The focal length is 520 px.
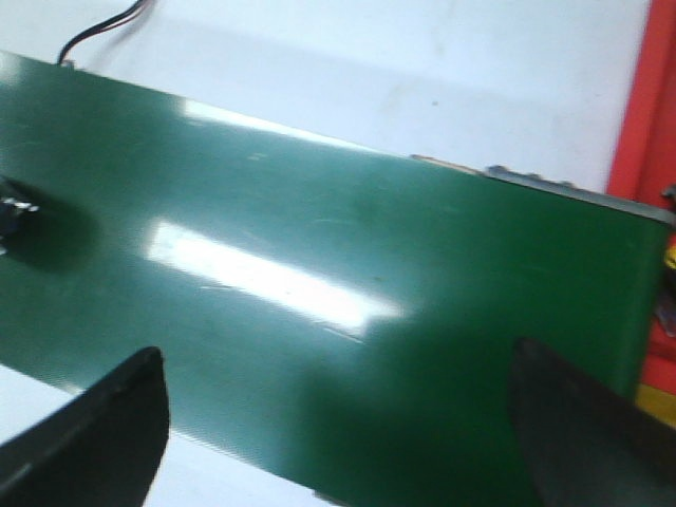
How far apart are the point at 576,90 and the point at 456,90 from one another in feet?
0.218

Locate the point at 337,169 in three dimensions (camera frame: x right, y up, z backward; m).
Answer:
(0.001, 0.032, -0.236)

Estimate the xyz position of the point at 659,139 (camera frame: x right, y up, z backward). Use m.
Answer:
(0.176, 0.055, -0.284)

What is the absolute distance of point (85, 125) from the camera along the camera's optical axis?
0.846 ft

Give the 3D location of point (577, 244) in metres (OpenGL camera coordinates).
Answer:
(0.100, -0.001, -0.215)

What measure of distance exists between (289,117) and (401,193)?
118 mm

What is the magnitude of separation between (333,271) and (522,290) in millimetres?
79

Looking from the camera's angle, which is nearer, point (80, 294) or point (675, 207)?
point (80, 294)

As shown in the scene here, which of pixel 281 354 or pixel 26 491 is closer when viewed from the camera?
pixel 26 491

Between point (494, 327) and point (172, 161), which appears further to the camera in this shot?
point (172, 161)

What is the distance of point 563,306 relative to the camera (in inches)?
8.36

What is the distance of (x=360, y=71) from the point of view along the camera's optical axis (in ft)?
1.047

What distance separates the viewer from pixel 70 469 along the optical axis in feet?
0.251

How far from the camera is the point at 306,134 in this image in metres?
0.241

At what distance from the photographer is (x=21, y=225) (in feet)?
0.832

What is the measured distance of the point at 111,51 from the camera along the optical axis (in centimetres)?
34.1

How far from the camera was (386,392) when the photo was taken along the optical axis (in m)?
0.216

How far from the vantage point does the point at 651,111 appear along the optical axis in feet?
0.854

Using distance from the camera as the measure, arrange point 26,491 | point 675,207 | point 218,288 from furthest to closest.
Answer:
point 675,207
point 218,288
point 26,491

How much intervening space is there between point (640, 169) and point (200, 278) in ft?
0.711

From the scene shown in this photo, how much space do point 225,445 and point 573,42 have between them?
0.288 metres

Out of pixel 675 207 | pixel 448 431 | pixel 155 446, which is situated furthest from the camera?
pixel 675 207

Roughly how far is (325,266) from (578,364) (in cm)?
11.0
